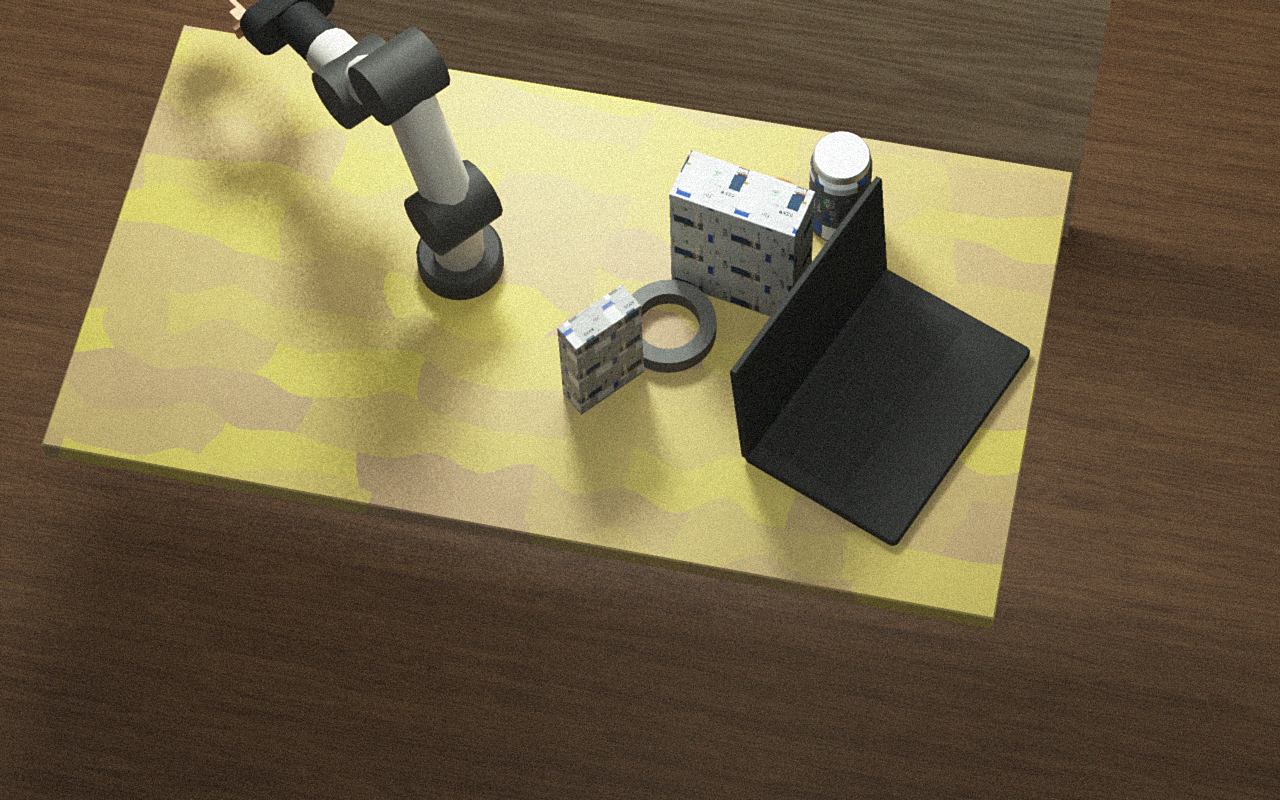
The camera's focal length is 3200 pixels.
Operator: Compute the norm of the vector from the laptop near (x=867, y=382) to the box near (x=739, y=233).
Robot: About 0.8 ft.
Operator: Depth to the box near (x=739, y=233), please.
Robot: About 12.2 ft.
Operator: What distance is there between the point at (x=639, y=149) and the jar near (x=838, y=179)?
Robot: About 1.0 ft.
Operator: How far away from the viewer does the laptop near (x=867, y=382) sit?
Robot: About 12.5 ft.
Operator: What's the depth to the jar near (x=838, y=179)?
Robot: About 12.4 ft.
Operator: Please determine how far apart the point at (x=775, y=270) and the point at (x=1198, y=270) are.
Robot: About 3.7 ft.
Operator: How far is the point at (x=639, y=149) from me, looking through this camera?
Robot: About 13.0 ft.
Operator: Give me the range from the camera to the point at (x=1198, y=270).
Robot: About 15.4 ft.
